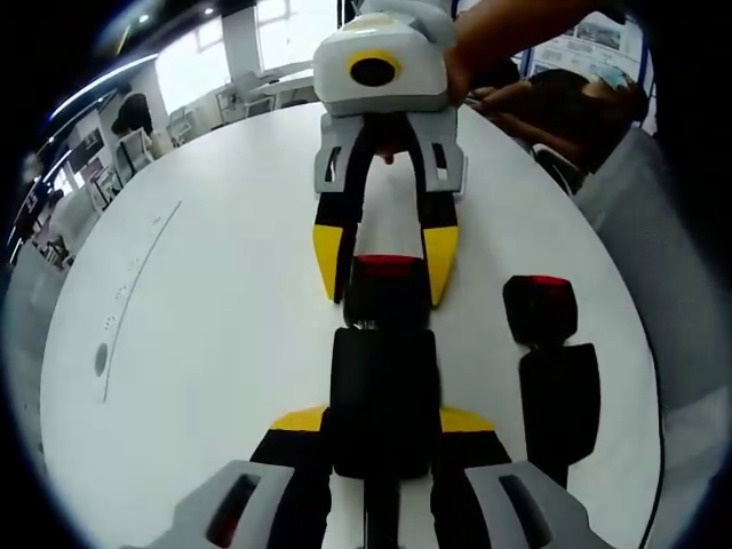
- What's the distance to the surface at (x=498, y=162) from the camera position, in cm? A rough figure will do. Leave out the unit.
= 28
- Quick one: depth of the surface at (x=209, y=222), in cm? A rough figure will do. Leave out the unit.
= 22
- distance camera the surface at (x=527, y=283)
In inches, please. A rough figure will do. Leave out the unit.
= 5
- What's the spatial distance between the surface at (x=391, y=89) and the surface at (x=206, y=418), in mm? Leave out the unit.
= 234
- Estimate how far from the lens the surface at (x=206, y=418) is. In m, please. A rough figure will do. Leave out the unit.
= 0.11
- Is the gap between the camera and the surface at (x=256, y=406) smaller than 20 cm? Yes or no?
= Yes
